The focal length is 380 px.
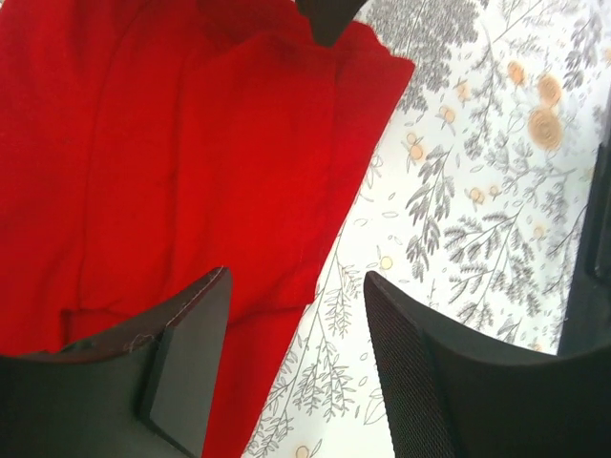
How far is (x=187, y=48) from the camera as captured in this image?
23.0cm

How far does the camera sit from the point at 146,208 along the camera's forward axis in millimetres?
210

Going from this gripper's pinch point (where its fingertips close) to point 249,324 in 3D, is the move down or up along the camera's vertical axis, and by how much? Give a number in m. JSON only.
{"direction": "down", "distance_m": 0.035}

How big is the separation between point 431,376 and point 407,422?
24 millimetres

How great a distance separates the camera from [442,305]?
0.27 m

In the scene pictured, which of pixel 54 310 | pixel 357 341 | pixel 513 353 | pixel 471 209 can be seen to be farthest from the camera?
pixel 471 209

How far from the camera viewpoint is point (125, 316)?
198 millimetres

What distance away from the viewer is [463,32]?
1.042ft

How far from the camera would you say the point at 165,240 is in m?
0.21

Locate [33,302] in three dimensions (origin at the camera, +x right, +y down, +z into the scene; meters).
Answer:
(-0.132, 0.035, 0.185)

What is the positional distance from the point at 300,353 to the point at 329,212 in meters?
0.09

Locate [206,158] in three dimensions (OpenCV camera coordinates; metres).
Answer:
(-0.053, -0.042, 0.215)

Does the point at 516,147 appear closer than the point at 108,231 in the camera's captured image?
No

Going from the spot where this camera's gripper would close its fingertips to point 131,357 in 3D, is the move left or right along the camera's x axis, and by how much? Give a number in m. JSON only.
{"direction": "left", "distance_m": 0.028}

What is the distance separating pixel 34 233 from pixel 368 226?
0.20 m

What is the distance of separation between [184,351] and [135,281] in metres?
0.12

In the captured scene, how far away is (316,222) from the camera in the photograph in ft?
0.74

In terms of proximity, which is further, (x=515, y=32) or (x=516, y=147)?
(x=515, y=32)

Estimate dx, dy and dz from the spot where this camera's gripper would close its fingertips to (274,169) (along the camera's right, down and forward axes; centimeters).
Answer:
(-1.3, -5.6, 7.4)

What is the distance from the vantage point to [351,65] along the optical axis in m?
0.25

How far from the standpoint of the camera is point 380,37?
0.29 m

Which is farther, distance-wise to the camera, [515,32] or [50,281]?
[515,32]

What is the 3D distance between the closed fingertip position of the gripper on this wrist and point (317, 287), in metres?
0.10

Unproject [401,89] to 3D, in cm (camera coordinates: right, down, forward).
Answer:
(7.3, -10.1, 26.4)

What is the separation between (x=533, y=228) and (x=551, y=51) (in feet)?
0.58

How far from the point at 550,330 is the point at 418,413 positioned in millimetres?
283

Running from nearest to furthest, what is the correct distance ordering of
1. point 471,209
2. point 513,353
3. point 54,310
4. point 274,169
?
point 513,353 < point 54,310 < point 274,169 < point 471,209
